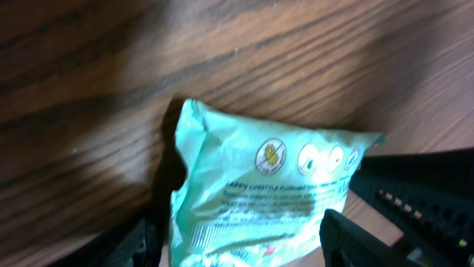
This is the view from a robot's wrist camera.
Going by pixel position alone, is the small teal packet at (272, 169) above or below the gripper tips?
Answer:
above
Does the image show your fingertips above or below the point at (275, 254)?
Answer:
above
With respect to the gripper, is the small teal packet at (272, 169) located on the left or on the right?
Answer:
right
